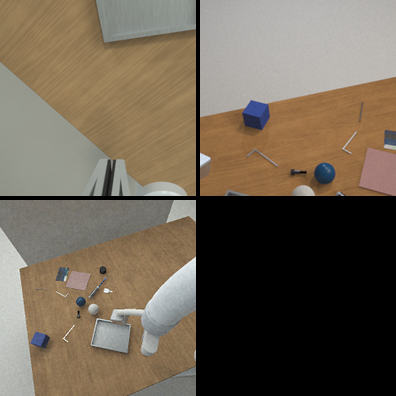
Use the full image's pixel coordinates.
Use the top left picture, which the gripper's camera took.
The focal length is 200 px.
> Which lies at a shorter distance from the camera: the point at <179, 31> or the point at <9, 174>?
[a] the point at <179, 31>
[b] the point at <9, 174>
[a]
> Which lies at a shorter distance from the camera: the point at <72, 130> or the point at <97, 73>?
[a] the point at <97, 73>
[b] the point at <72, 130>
[a]
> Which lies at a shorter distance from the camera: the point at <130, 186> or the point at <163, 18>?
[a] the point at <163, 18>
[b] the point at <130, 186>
[a]
